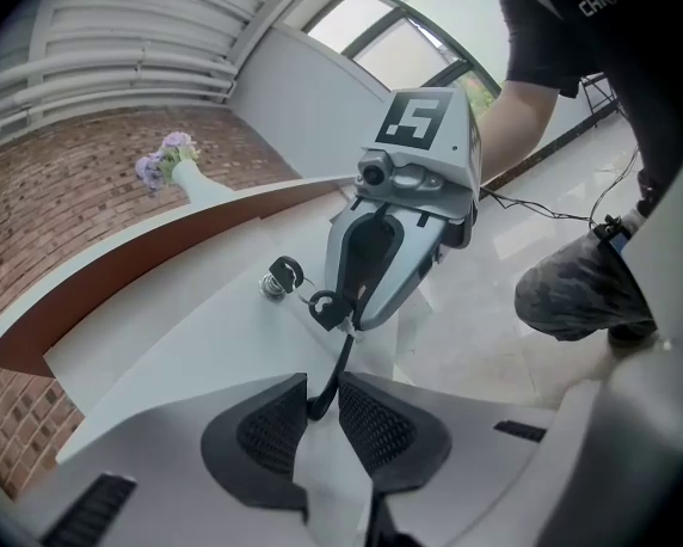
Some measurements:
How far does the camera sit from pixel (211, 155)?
101.2 centimeters
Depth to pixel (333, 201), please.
61.5 centimeters
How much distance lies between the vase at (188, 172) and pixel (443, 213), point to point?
44.9 centimeters
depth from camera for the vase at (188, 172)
27.4 centimeters
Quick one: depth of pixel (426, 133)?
10.7 centimeters
